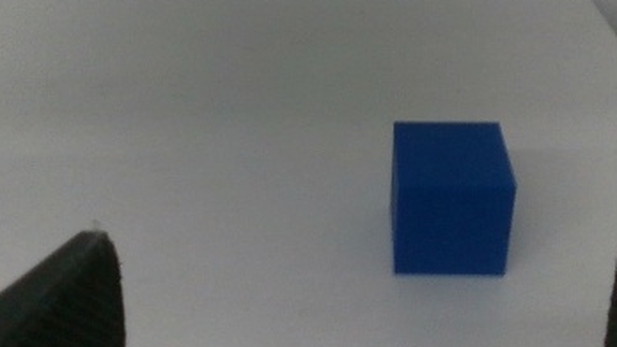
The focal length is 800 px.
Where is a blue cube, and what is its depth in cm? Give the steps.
Pixel: (452, 174)
Opposite edges: (453, 123), (453, 273)
Apparent size = 273 - 123 = 150 px
Physical size ≈ 6.9 cm
Distance = focal length * physical size / apparent size = 800 * 6.9 / 150 = 36.8 cm
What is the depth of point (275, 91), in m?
0.526
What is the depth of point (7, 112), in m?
0.493
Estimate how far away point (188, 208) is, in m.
0.418
